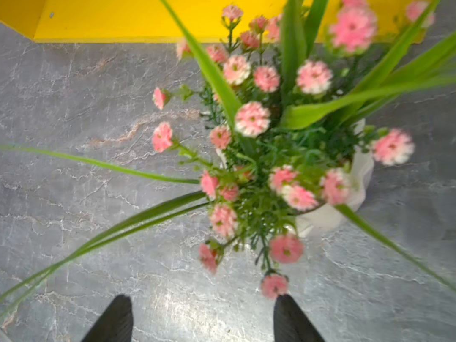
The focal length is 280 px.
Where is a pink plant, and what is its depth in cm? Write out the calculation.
Position in the image: (252, 115)
Endpoints: (252, 102), (252, 136)
Apparent span = 136 - 102 = 34 px
Real span ~ 1.1 cm
Depth = focal length * real span / apparent span = 280 * 1.1 / 34 = 9.1 cm
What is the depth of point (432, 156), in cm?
19.4
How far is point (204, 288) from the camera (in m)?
0.251
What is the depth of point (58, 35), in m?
0.420
